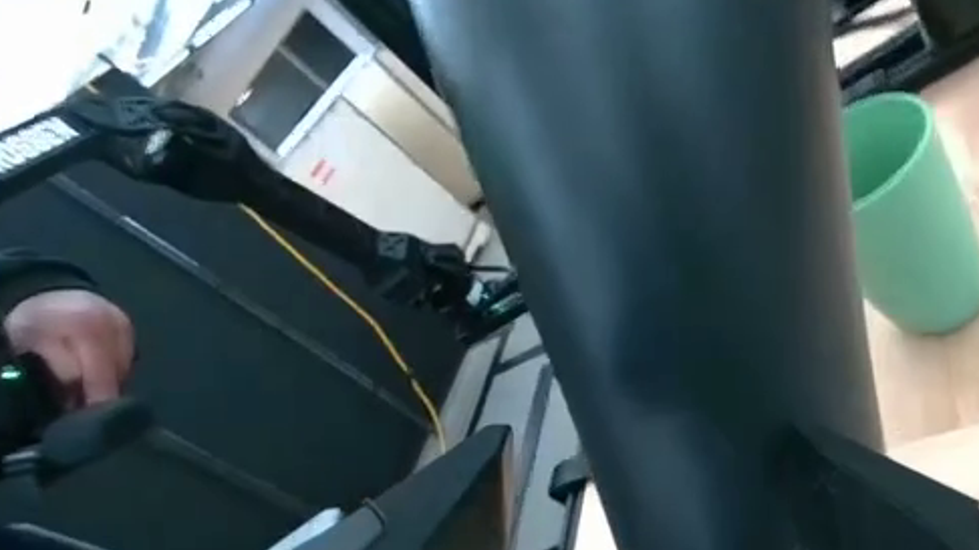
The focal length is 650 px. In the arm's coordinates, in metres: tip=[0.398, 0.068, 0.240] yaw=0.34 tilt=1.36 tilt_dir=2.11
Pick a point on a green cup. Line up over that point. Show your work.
Green cup: at (919, 256)
Where the gripper would land: (705, 494)
Error right in the picture ≈ 0.057 m
Error up in the picture ≈ 0.213 m
Picture right, in the arm's axes = (cos(yaw), sin(yaw)) = (cos(0.34), sin(0.34)) = (0.943, 0.333)
Picture up, in the arm's axes = (-sin(yaw), cos(yaw)) = (-0.333, 0.943)
Move = error right · picture right + error up · picture up = 0.057 · (0.943, 0.333) + 0.213 · (-0.333, 0.943) = (-0.017, 0.220) m
Goal = tip + move = (0.398, 0.068) + (-0.017, 0.220) = (0.381, 0.288) m
Length of the move = √((-0.017)² + 0.220²) = 0.221 m
Already lined up (within 0.02 m)? 0.221 ≥ 0.02, so no
